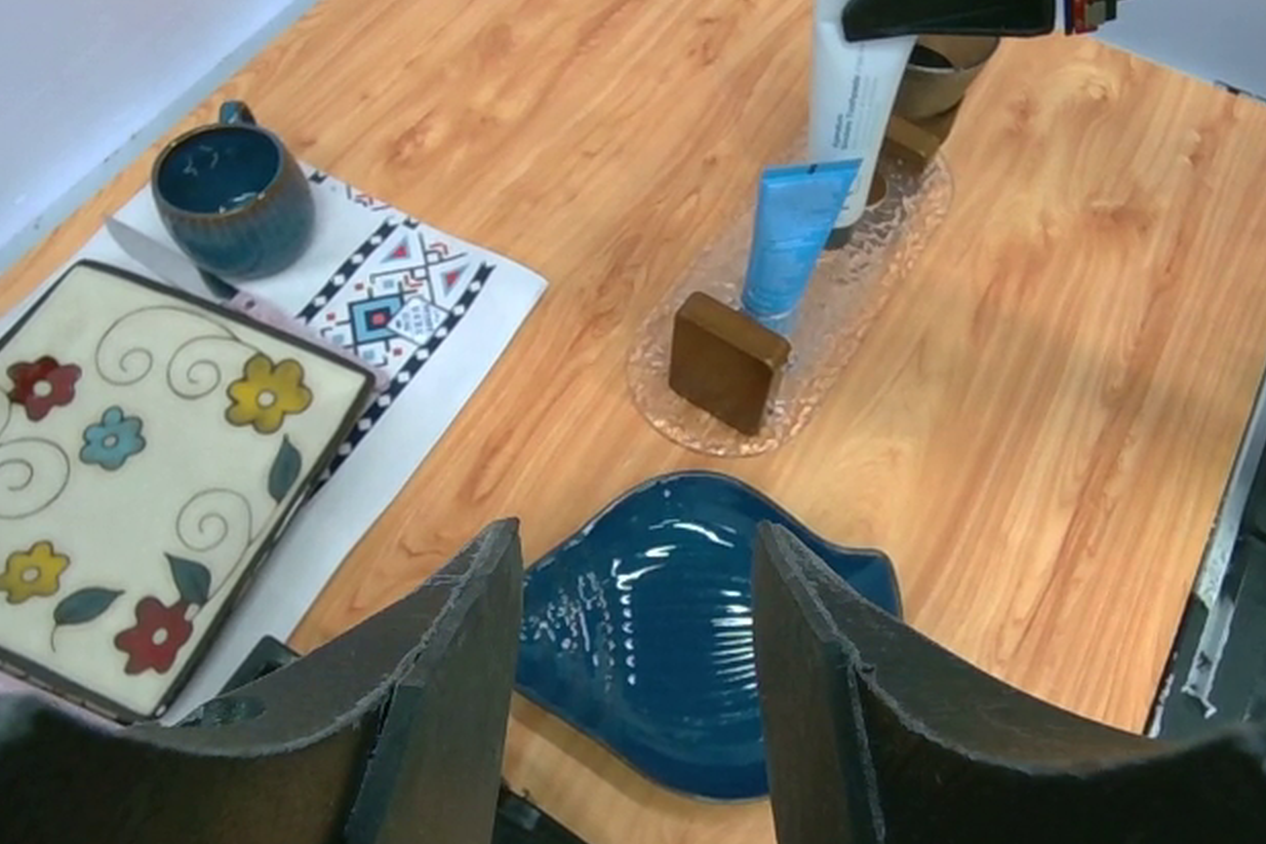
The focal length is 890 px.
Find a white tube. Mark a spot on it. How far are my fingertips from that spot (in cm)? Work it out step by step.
Where the fingertips would meet: pixel (635, 539), depth ~ 14.9 cm
White tube: pixel (854, 72), depth ~ 37.2 cm
Ahead = object depth - fingertip depth = 37.2 - 14.9 = 22.3 cm
Right of the fingertips ~ 9.0 cm
Down from the fingertips ~ -17.0 cm
Straight-line distance = sqrt(ahead**2 + right**2 + down**2) = sqrt(22.3**2 + 9.0**2 + (-17.0)**2) = 29.4 cm
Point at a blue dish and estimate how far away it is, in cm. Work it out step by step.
Location: (637, 647)
Edge pixels: (609, 749), (773, 503)
Apparent span = sqrt((773 - 609)**2 + (749 - 503)**2) = 296 px
Real span ~ 14.7 cm
Distance = focal length * real span / apparent span = 890 * 14.7 / 296 = 44.2 cm
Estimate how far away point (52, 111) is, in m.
0.569
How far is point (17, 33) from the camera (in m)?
0.527
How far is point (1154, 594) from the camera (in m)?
0.471
